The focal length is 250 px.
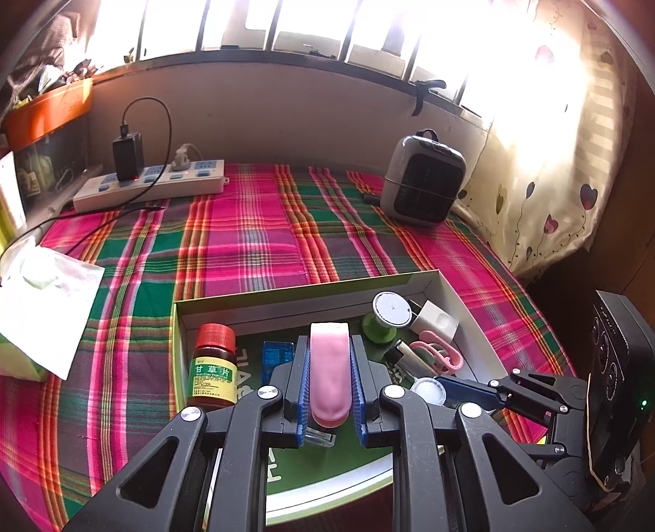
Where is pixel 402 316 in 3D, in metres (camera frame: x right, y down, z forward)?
(0.060, 0.030, 0.193)

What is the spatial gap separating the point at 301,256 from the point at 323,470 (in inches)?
7.99

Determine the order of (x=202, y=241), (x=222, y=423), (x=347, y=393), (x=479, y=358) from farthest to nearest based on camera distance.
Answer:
(x=202, y=241) > (x=479, y=358) > (x=347, y=393) > (x=222, y=423)

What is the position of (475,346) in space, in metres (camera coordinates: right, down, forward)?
(0.141, 0.064, 0.203)

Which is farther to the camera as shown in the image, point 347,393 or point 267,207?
point 267,207

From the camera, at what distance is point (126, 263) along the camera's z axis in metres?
0.203

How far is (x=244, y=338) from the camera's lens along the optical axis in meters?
0.184

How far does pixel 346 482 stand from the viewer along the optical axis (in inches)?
4.84

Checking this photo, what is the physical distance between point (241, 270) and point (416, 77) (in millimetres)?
521

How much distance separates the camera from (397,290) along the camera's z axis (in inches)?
9.39

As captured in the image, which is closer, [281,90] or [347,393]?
[347,393]

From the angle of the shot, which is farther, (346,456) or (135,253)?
(135,253)

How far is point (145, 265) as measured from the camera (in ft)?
0.672

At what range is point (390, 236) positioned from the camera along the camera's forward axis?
33.8 centimetres

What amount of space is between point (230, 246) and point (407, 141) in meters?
0.269

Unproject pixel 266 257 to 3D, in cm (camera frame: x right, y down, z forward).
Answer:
(-6.1, -2.2, 25.2)

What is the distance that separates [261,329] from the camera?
0.625 feet

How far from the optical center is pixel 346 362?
0.343 feet

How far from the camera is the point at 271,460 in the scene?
0.125m

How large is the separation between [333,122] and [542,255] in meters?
0.577

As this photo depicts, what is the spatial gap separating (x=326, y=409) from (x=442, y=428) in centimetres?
5.2

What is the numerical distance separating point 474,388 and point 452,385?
17 mm

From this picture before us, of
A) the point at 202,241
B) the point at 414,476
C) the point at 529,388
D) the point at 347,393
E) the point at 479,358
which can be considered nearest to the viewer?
the point at 414,476
